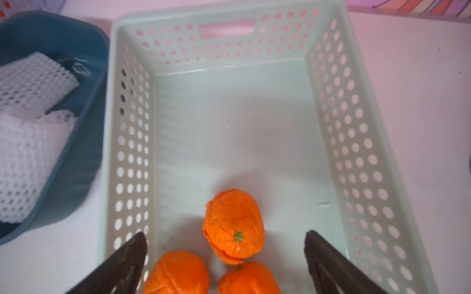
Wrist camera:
Estimate the sideways and vertical offset of the pale green basket at 251,112 from the gripper's line of sight.
Answer:
3.2 cm to the right, then 2.2 cm up
How far is the pale green basket at 251,112 in front of your fingers, counting only the direction they point?
Answer:
about 17.1 cm
Along the approach direction, how far must the gripper still advance to reach the blue basket at 46,33?
Answer:
about 21.5 cm
What is the lateral distance, with direction, from the gripper tips to the blue basket at 46,33?
Answer:
26.2 cm to the left
State the up/down offset of the blue basket at 46,33 from the gripper's pointing line in the gripper's frame.
Answer:
11.9 cm up
